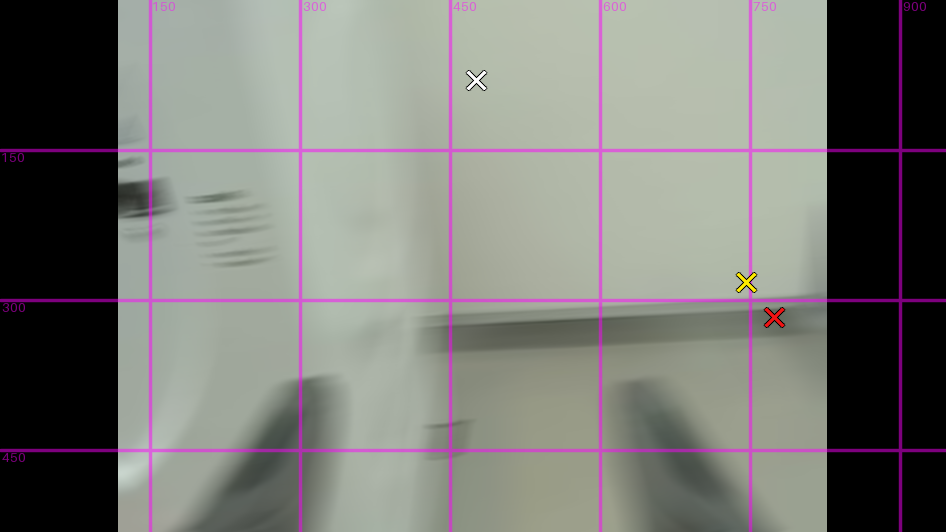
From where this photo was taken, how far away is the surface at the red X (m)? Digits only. 1.22
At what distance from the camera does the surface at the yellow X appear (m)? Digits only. 1.10
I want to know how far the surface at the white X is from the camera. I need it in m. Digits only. 1.01
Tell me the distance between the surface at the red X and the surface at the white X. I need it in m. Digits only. 0.63
